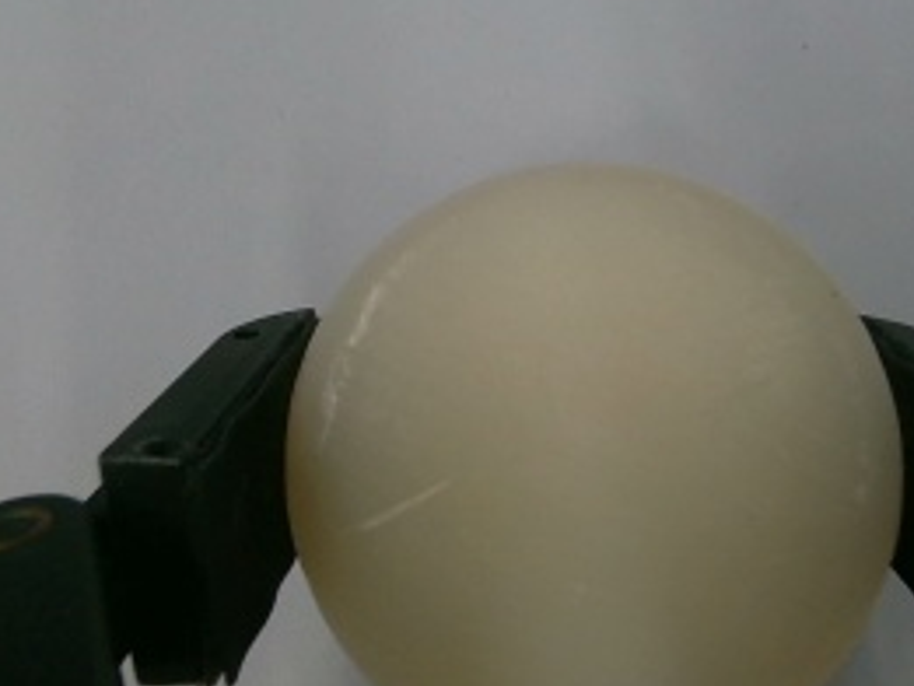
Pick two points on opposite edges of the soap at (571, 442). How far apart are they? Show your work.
True size ≈ 5.3 cm
Edges: (288, 442), (898, 442)
Size in the image = 898 − 288 = 610 px
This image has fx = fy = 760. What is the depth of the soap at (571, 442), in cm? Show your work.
Distance from the camera = focal length × true size / size in the image = 760 × 5.3 / 610 = 6.6 cm
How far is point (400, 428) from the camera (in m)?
0.074
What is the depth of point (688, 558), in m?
0.070
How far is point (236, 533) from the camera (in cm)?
7.0
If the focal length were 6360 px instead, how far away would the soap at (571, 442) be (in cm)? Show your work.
Distance from the camera = focal length × true size / size in the image = 6360 × 5.3 / 610 = 55.3 cm
